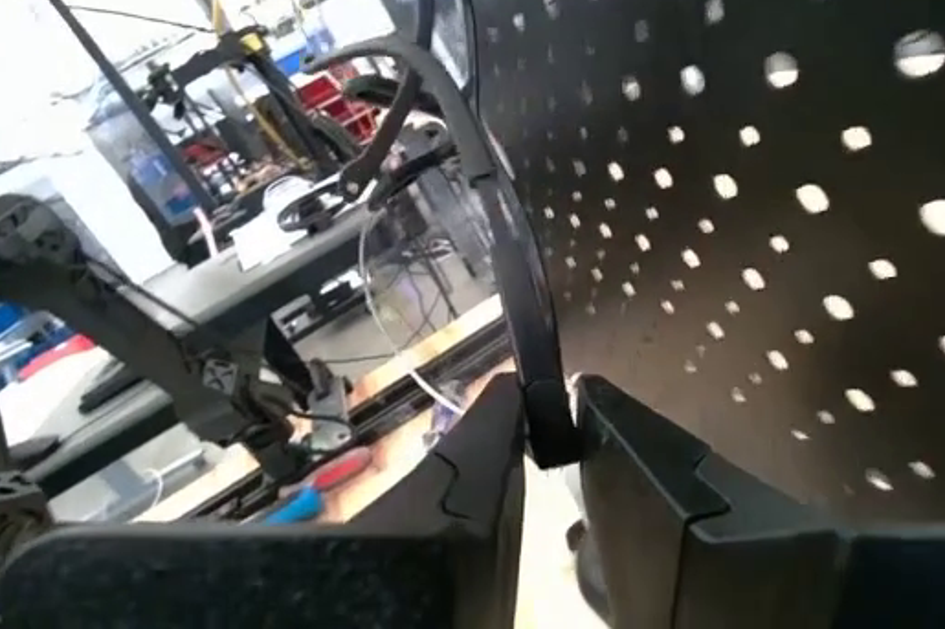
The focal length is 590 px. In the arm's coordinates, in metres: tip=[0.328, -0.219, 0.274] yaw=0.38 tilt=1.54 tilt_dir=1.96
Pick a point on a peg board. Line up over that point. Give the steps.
Peg board: pixel (749, 116)
Where the gripper would land: (555, 402)
Offset right in the image ≈ 0.056 m
Offset up in the image ≈ 0.030 m
Image right, in the arm's axes = (cos(yaw), sin(yaw)) = (cos(0.38), sin(0.38)) = (0.929, 0.371)
Image up, in the arm's axes = (-sin(yaw), cos(yaw)) = (-0.371, 0.929)
Move = offset right × image right + offset up × image up = 0.056 × (0.929, 0.371) + 0.030 × (-0.371, 0.929) = (0.041, 0.049) m
New position = tip + move = (0.328, -0.219) + (0.041, 0.049) = (0.369, -0.170) m
Length of the move = √(0.041² + 0.049²) = 0.064 m
Lined up before moving (within 0.02 m)? 0.064 ≥ 0.02, so no
